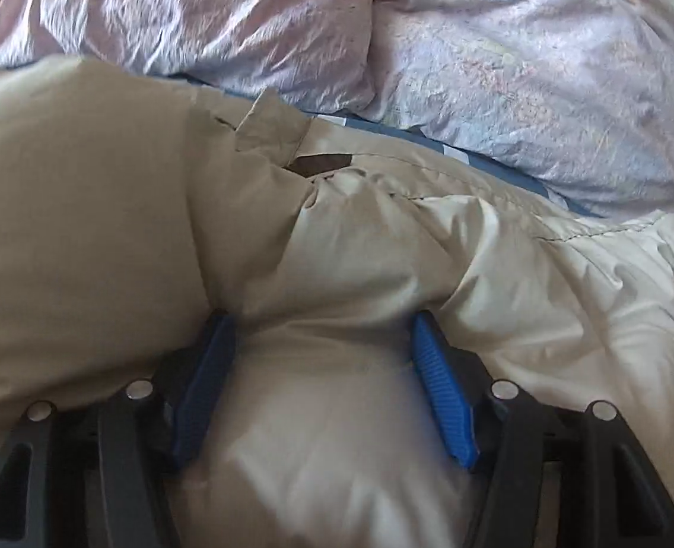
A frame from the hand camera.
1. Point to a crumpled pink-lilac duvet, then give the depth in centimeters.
(324, 10), 28.1 cm
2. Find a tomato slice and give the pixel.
Not in view.
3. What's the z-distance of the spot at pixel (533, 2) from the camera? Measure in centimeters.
25.8 cm.
